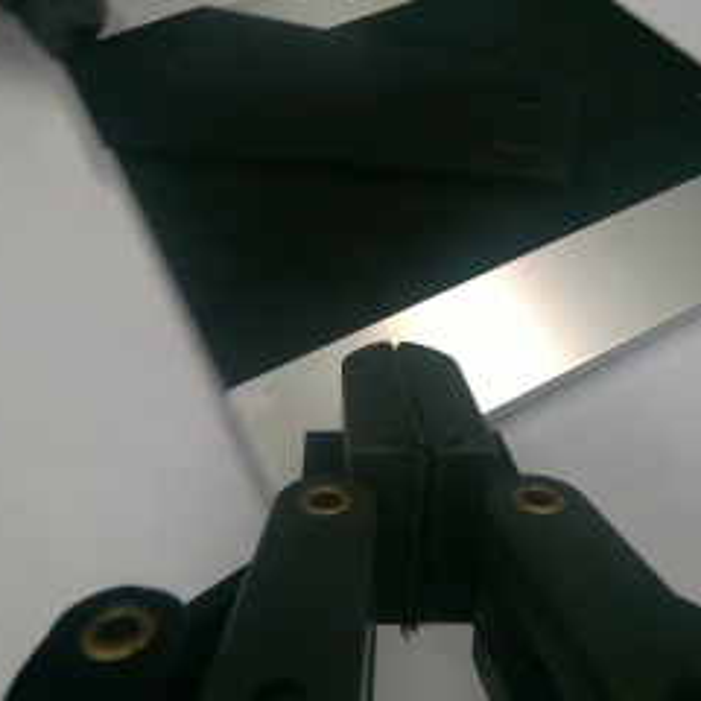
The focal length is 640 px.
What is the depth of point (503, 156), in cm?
15.6
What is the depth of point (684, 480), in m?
0.12
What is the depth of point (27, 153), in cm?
17.4
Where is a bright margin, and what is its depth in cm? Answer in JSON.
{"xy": [611, 264], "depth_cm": 13.6}
